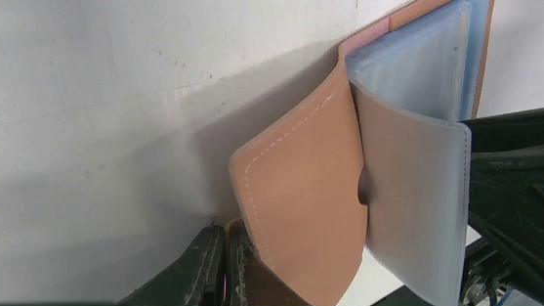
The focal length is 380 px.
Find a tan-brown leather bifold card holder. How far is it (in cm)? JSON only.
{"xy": [379, 124], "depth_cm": 13.9}
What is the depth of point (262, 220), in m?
0.139
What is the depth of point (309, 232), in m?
0.158
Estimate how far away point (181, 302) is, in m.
0.076
